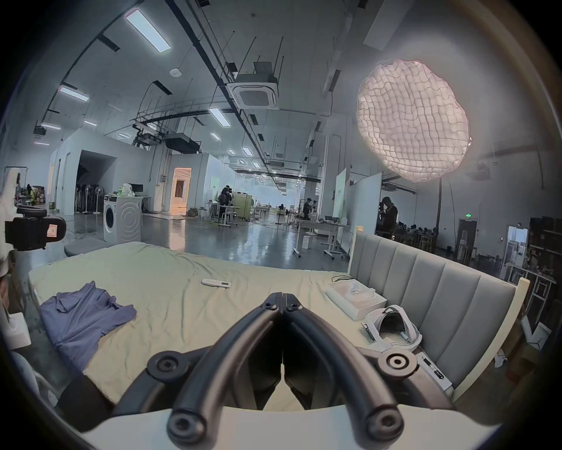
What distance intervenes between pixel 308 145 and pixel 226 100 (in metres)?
4.35

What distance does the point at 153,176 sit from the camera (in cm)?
595.2

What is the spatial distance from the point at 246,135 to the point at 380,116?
733.1 cm

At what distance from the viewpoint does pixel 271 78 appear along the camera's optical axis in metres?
2.50

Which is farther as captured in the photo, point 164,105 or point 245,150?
point 245,150

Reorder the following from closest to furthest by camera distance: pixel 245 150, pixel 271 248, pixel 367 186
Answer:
pixel 367 186 → pixel 271 248 → pixel 245 150

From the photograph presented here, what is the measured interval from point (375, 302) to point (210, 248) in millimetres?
3088

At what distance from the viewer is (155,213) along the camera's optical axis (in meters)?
6.17

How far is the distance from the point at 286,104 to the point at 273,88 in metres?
3.46

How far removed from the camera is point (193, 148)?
20.891ft

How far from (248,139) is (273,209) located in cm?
359.1

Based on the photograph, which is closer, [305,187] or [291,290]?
[291,290]

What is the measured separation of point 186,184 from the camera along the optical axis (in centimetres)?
694.1

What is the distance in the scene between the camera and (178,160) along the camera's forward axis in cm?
660.2

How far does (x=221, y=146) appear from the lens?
23.851 ft

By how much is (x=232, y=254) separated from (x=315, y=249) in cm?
216.0

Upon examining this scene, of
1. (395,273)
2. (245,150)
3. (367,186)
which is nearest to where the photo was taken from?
(395,273)

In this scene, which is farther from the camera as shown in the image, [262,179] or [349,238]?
[262,179]

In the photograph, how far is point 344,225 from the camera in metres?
3.69

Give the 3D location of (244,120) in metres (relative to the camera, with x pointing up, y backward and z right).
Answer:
(3.834, -5.229, -1.329)

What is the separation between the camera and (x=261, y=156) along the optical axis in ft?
23.88

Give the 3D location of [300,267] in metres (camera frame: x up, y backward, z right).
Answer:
(-0.711, -2.713, 0.326)

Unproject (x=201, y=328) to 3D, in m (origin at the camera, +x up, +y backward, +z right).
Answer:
(-0.365, -0.474, -0.280)
